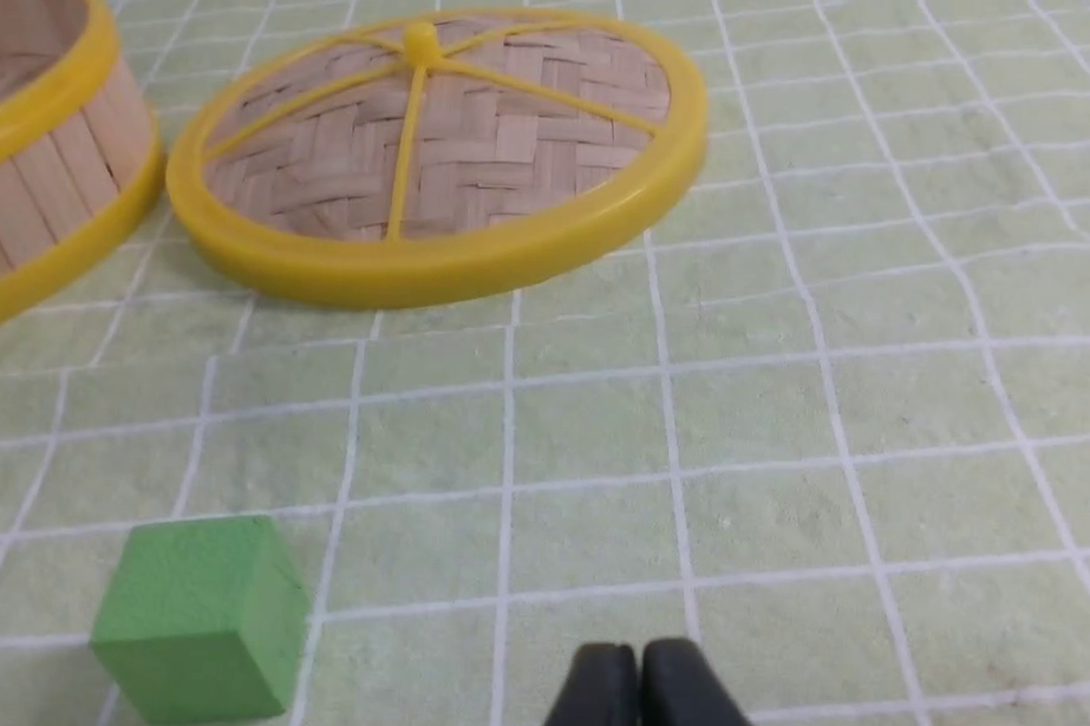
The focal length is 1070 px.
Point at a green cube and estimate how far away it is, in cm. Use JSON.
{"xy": [197, 635], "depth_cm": 23.9}
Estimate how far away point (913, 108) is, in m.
0.458
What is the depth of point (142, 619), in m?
0.243
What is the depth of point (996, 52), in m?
0.486
